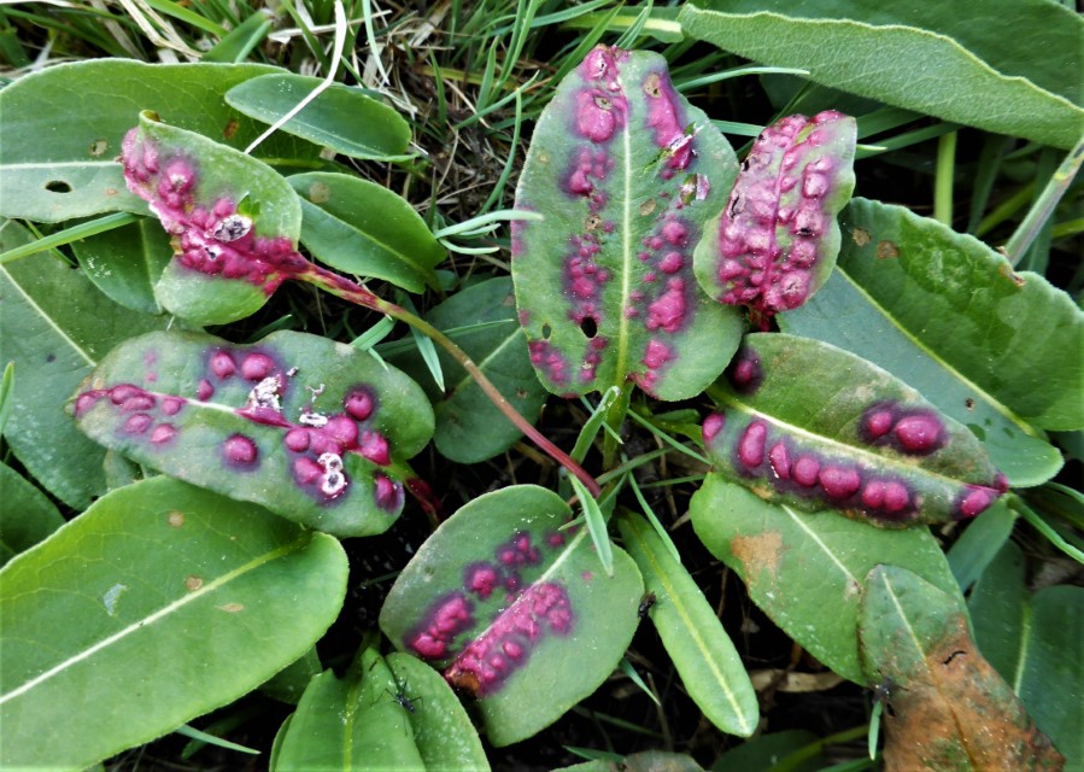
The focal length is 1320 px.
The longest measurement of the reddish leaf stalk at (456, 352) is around 2.3 inches.
